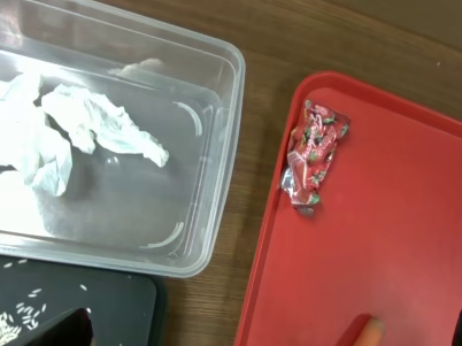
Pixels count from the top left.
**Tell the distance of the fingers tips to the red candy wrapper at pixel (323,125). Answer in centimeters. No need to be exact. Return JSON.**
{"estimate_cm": 33}

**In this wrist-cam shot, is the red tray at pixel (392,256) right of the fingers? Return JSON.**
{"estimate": true}

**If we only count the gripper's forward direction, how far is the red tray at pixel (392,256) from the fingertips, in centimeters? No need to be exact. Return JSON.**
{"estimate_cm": 28}

